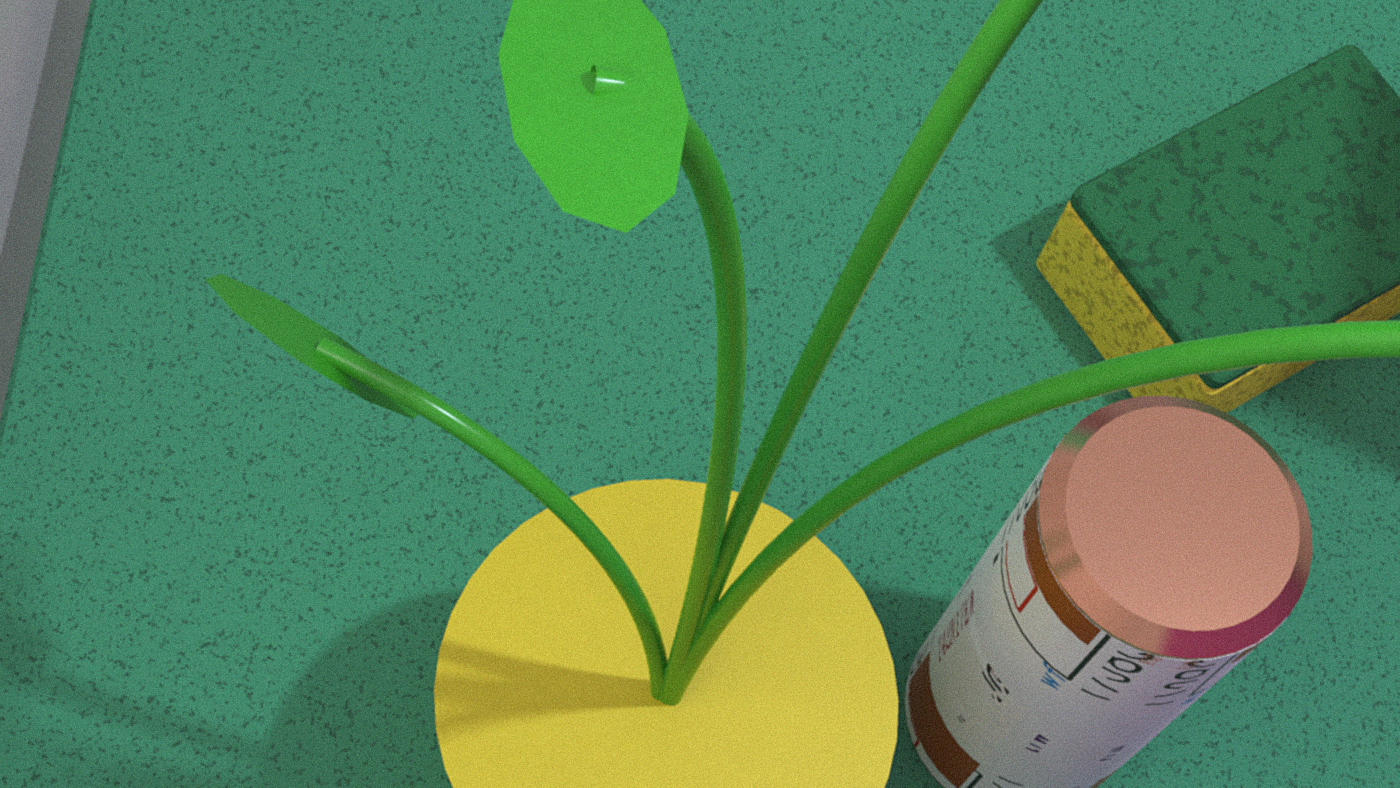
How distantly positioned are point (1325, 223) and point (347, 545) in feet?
0.843

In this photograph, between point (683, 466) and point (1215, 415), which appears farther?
point (683, 466)

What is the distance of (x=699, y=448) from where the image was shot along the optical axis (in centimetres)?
54.7

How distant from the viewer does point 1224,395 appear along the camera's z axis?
542mm

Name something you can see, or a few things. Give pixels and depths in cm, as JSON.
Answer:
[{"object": "can", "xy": [1110, 598], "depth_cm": 39.8}]

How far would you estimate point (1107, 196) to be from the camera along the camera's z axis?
544 millimetres

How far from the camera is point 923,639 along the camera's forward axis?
0.533m

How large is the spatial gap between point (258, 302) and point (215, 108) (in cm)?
23.4

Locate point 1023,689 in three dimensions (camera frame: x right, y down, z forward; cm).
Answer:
(6.6, 6.0, 44.3)

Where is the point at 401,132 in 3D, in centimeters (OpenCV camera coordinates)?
(-7.9, -6.9, 57.4)

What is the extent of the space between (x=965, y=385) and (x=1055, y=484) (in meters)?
0.156

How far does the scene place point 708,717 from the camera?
0.432 meters

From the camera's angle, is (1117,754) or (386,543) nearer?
(1117,754)

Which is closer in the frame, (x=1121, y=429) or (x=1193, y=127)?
(x=1121, y=429)

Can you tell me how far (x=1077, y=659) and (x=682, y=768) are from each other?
0.262 feet

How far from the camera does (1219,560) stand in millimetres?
403

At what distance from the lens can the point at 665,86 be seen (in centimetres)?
22.6

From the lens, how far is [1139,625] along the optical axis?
397 millimetres
